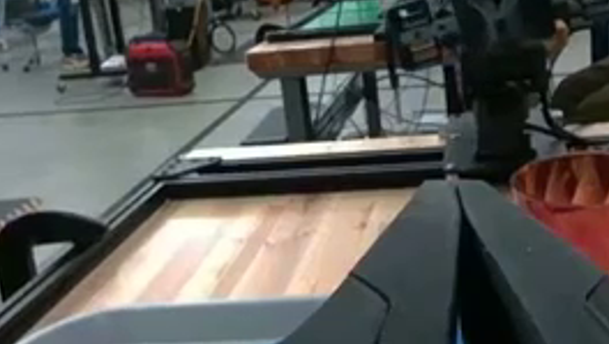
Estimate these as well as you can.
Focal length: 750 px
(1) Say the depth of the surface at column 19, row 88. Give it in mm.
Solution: 6158 millimeters
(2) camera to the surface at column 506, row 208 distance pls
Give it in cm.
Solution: 9.3 centimeters
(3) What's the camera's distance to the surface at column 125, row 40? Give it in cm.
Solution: 626.1 centimeters
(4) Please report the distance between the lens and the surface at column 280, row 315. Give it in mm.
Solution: 534 millimeters
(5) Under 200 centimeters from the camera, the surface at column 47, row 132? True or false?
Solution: false
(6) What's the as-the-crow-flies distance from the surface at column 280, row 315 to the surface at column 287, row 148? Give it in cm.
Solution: 42.5 centimeters
